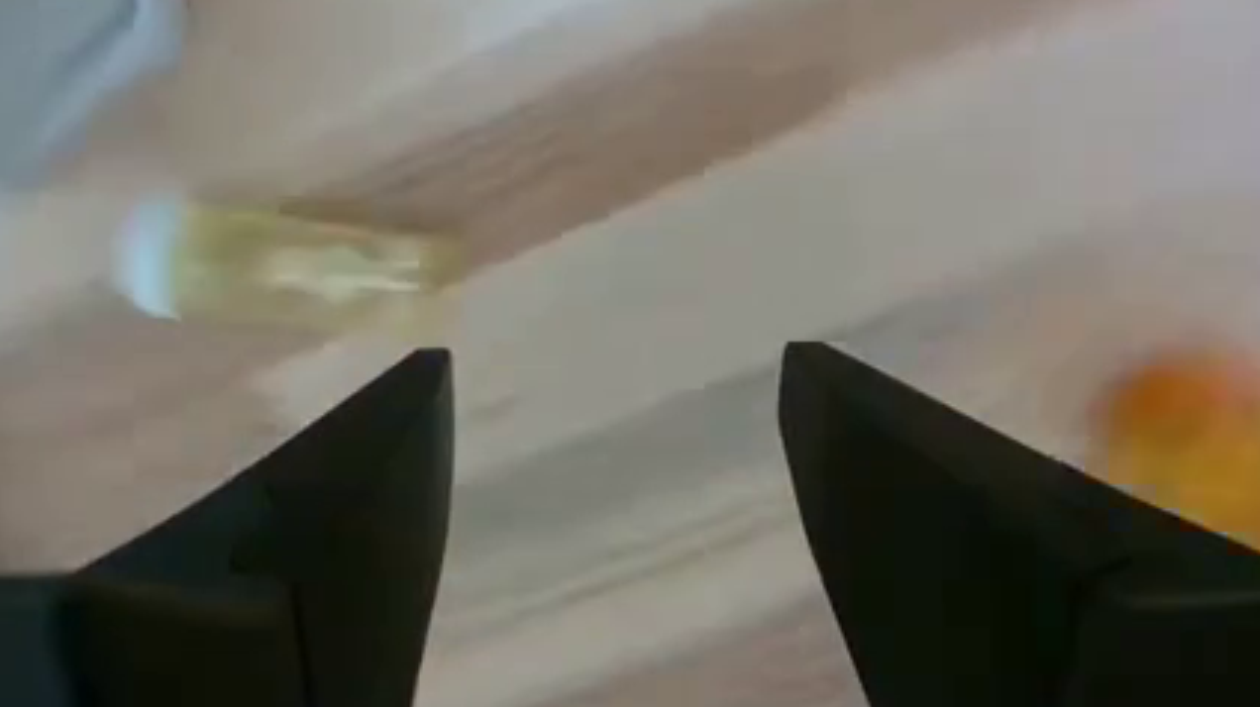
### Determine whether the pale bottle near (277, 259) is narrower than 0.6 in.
no

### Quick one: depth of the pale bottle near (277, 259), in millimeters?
225 mm

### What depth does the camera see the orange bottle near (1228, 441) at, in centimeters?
20.8 cm

